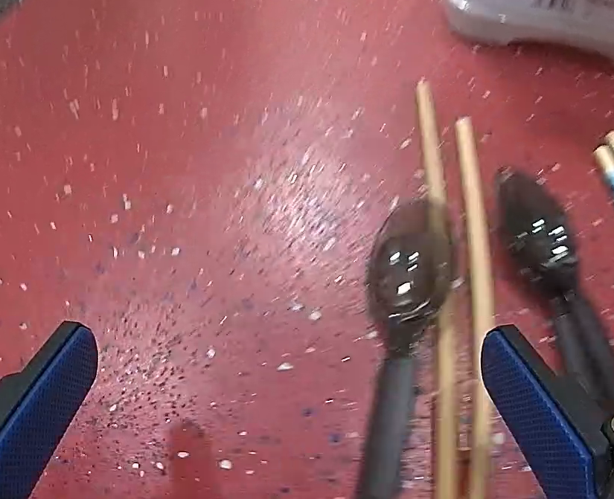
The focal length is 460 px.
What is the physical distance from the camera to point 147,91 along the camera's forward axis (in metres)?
0.235

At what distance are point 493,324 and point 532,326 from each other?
0.018 meters

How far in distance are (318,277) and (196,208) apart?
0.060 meters

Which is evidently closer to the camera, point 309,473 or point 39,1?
point 309,473

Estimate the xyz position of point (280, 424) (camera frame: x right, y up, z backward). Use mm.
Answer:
(-8, -55, -137)

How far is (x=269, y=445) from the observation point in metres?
0.133

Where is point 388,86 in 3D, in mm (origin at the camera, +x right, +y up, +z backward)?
(43, 84, -226)

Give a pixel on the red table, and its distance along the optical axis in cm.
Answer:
[133, 147], 20.9 cm

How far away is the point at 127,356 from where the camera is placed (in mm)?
150

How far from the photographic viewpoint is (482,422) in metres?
0.128

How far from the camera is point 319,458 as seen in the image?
0.130 meters

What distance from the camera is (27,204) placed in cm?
19.2

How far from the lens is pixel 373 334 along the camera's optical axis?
152 millimetres

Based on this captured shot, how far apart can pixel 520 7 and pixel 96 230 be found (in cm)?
26.1

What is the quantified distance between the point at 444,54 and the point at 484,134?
0.070 m

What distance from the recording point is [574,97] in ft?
0.715

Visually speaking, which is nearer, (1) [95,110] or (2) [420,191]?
(2) [420,191]

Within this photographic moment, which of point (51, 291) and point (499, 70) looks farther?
point (499, 70)
